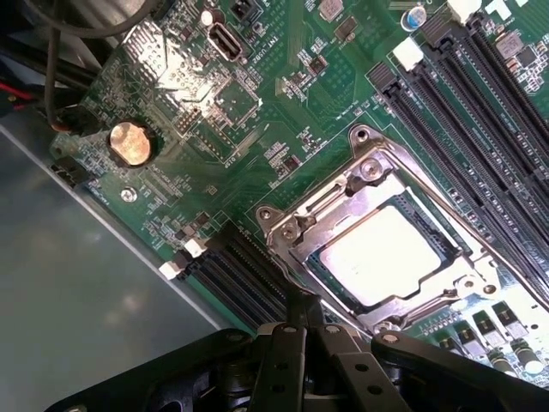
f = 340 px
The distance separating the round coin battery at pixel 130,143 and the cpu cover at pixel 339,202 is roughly 3.8 inches.
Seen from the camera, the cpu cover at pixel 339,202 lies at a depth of 5.7 inches.
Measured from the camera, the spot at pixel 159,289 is 7.1 inches away.
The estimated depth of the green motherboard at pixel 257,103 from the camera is 5.5 inches.
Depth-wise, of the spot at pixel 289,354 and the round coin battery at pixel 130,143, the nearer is the spot at pixel 289,354.
